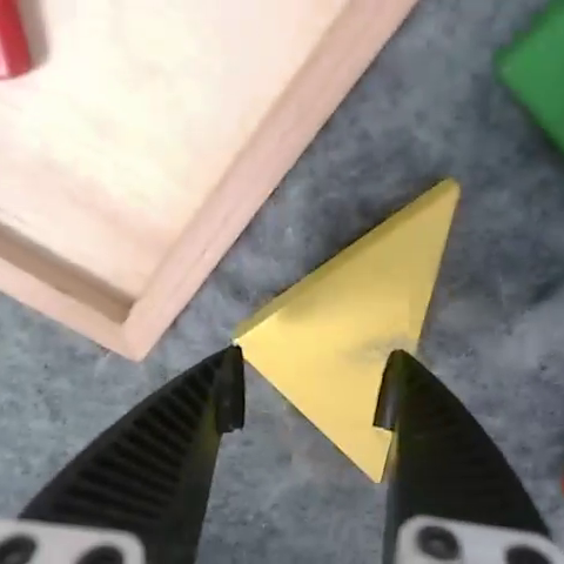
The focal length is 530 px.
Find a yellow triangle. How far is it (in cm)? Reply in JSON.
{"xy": [326, 335], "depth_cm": 14.1}
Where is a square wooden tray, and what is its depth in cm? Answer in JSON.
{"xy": [91, 182], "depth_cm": 13.0}
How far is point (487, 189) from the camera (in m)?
0.128
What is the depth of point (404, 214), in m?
0.126
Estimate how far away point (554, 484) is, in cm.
17.6
